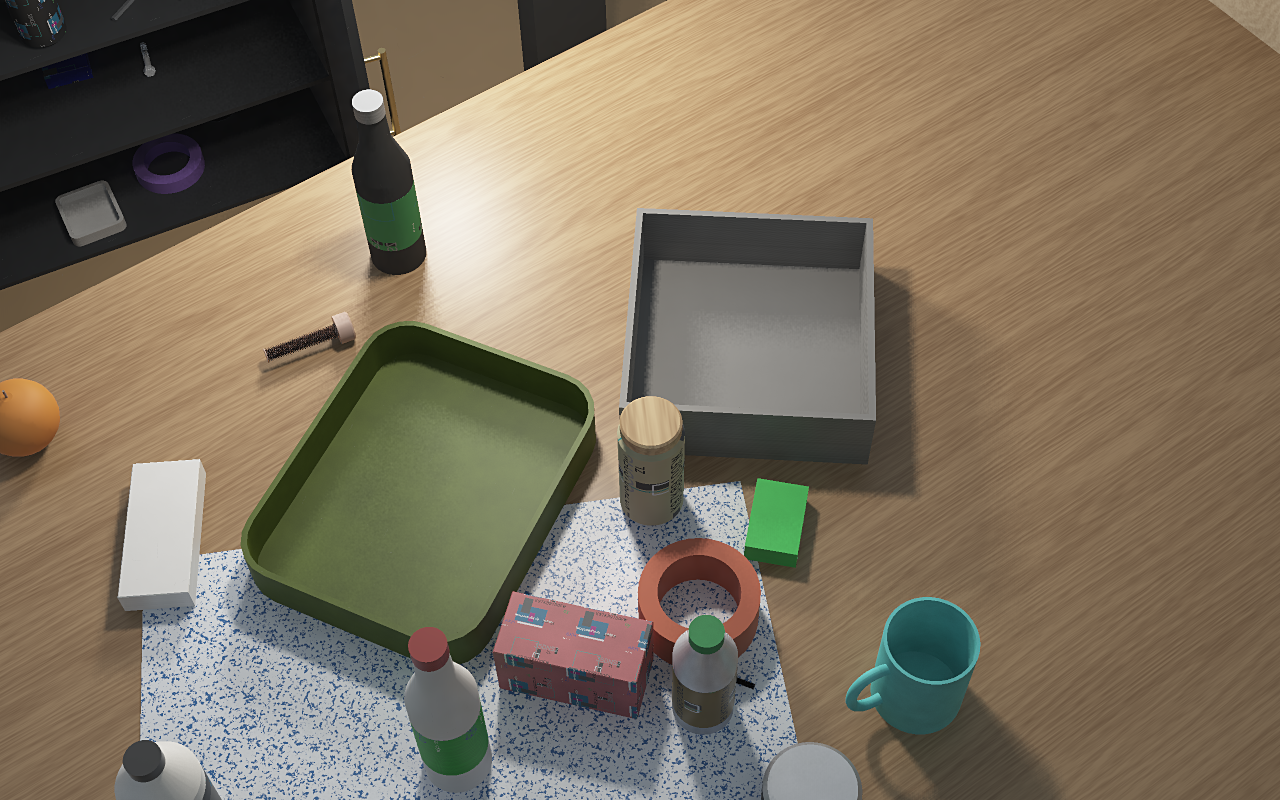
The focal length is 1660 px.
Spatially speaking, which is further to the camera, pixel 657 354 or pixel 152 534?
pixel 657 354

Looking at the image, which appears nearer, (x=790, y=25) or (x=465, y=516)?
(x=465, y=516)

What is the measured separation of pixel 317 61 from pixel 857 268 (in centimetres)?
122.2

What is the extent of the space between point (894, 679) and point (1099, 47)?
2.987ft

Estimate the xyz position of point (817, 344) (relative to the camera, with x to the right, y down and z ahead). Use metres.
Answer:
(0.183, -0.057, 1.711)

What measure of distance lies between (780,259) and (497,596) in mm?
503

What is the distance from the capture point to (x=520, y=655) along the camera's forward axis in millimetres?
1435

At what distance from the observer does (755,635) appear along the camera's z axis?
152.6 cm

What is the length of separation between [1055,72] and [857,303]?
0.426 m

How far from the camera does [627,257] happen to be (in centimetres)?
178.3

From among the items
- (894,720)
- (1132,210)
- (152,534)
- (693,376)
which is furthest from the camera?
(1132,210)

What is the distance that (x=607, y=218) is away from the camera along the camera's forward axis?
5.951ft

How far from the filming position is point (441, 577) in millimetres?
1561

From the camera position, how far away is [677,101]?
191.2 cm

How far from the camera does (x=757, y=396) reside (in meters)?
1.675

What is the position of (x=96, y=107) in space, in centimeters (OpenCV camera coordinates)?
(-85.1, -45.8, 259.4)

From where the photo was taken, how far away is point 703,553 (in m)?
1.521
